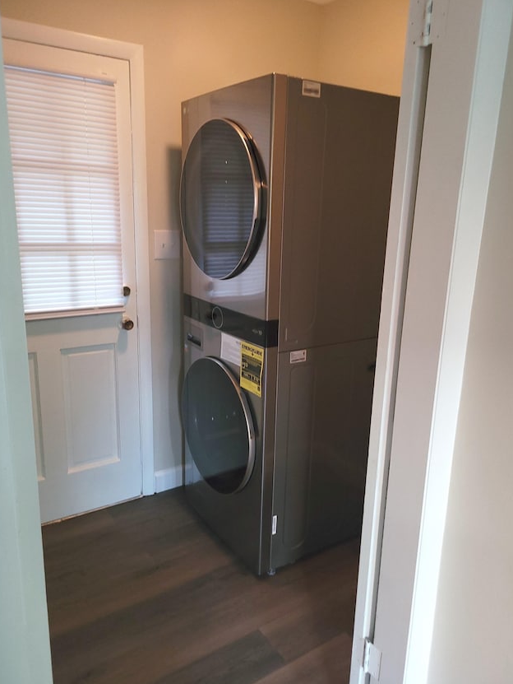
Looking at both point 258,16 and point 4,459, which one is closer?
point 4,459

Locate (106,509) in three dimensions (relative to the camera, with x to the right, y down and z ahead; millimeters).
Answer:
(-724, 809, 2435)

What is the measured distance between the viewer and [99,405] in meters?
2.34

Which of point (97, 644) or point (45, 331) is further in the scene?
point (45, 331)

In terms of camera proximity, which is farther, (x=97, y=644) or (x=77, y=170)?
(x=77, y=170)

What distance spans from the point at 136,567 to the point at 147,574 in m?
0.07

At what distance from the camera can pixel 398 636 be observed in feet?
3.97

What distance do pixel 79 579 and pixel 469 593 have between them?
1.50 m

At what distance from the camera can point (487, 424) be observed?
3.42 feet

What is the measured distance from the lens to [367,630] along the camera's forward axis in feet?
4.31

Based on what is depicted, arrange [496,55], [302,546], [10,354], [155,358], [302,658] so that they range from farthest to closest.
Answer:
1. [155,358]
2. [302,546]
3. [302,658]
4. [496,55]
5. [10,354]

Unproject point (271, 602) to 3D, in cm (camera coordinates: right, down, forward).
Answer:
(6, 97, 189)

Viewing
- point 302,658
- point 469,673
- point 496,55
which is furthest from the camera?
point 302,658

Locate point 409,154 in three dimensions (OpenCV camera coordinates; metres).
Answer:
(0.32, -0.39, 1.04)

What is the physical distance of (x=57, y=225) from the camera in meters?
2.07

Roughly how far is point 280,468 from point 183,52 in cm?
181

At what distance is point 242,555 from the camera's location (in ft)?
6.74

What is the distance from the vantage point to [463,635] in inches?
45.6

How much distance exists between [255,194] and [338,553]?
60.2 inches

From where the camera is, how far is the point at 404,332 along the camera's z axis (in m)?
1.09

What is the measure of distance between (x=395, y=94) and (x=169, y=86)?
101 cm

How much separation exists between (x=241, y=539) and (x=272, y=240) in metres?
1.20

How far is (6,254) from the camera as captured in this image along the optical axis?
629 millimetres
